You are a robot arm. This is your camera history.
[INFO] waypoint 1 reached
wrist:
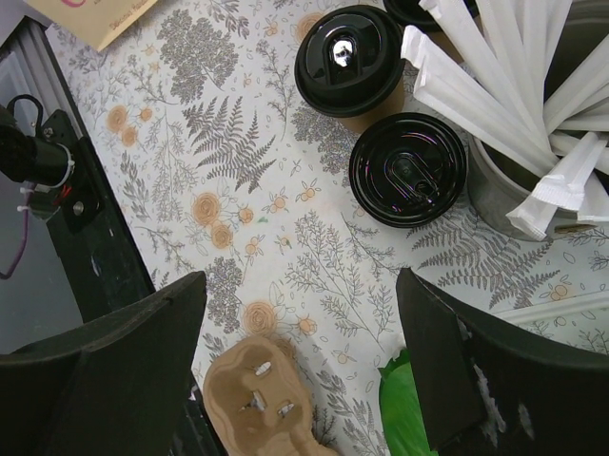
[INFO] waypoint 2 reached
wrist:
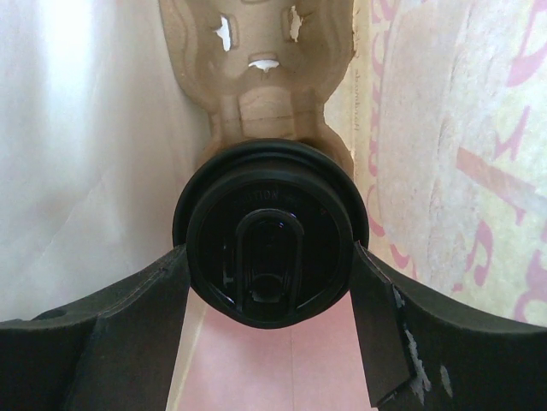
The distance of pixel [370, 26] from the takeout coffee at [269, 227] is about 0.145 m.
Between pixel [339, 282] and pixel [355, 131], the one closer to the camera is pixel [339, 282].
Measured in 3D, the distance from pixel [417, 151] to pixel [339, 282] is 0.111 m.
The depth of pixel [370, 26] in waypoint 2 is 0.201 m.
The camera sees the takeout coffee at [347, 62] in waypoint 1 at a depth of 0.277 m.
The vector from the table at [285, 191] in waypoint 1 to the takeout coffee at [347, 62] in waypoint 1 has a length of 0.161 m.
